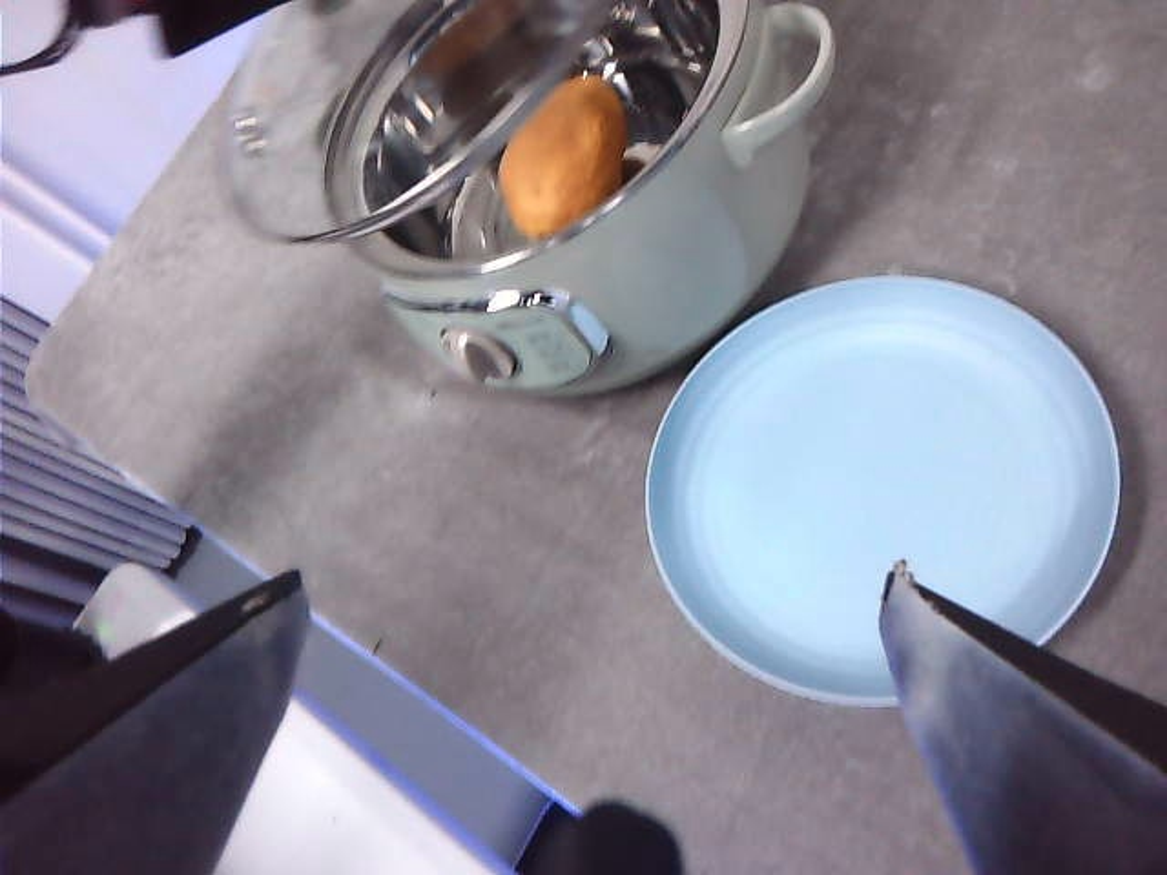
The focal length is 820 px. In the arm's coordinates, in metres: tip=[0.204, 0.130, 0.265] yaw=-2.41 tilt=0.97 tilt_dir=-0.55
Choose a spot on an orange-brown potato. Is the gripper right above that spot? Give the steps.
Orange-brown potato: pixel (562, 155)
Where the gripper would land: (831, 799)
Error right in the image: about -0.080 m
Error up in the image: about 0.298 m
Image right, in the arm's axes = (cos(yaw), sin(yaw)) = (cos(-2.41), sin(-2.41)) = (-0.744, -0.668)
Image up, in the arm's axes = (-sin(yaw), cos(yaw)) = (0.668, -0.744)
Move = error right * image right + error up * image up = -0.080 * (-0.744, -0.668) + 0.298 * (0.668, -0.744) = (0.259, -0.168) m
Goal = tip + move = (0.204, 0.130) + (0.259, -0.168) = (0.463, -0.038) m
Distance to move = sqrt(0.259^2 + (-0.168)^2) = 0.309 m
Lined up (within 0.02 m)? 0.309 >= 0.02, so no
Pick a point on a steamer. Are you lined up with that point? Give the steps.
Steamer: pixel (693, 236)
Where the gripper would land: (831, 799)
Error right in the image: about -0.016 m
Error up in the image: about 0.224 m
Image right, in the arm's axes = (cos(yaw), sin(yaw)) = (cos(-2.41), sin(-2.41)) = (-0.744, -0.668)
Image up, in the arm's axes = (-sin(yaw), cos(yaw)) = (0.668, -0.744)
Move = error right * image right + error up * image up = -0.016 * (-0.744, -0.668) + 0.224 * (0.668, -0.744) = (0.162, -0.156) m
Goal = tip + move = (0.204, 0.130) + (0.162, -0.156) = (0.366, -0.026) m
Distance to move = sqrt(0.162^2 + (-0.156)^2) = 0.225 m
Lined up (within 0.02 m)? 0.225 >= 0.02, so no
